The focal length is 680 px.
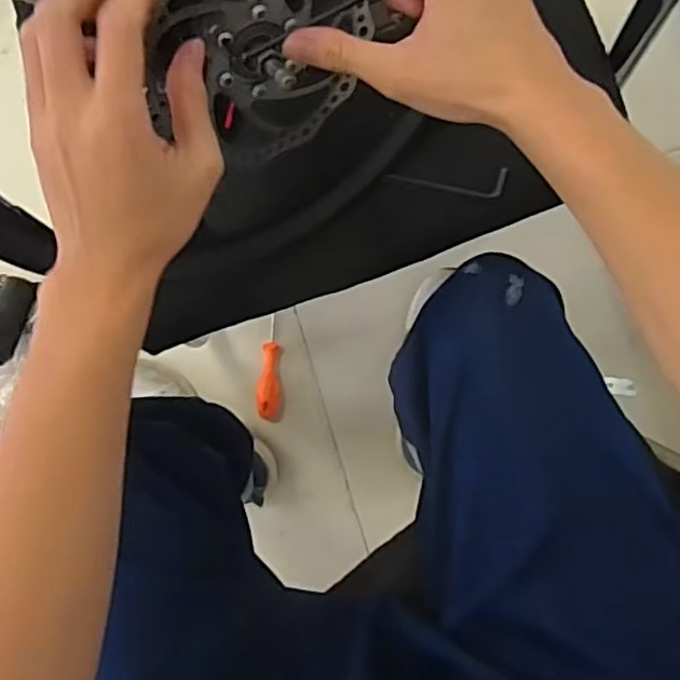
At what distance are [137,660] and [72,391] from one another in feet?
0.68

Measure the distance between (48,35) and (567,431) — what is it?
1.233ft

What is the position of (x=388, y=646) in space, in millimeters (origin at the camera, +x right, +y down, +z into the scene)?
(31, 199, 490)

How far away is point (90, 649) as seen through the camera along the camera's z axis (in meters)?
0.32

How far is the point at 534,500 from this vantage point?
454 millimetres

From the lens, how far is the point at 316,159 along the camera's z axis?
55.7 cm

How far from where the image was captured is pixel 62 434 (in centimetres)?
30.5

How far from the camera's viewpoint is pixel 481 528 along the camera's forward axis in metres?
0.46

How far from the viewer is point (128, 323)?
0.33 m

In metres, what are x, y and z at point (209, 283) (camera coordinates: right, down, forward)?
(-0.112, -0.054, 0.573)

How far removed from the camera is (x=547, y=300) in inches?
19.15

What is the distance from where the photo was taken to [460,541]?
0.47 m

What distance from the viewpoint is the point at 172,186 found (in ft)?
1.04

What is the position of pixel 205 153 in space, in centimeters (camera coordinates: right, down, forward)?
(-6.7, -9.5, 32.4)
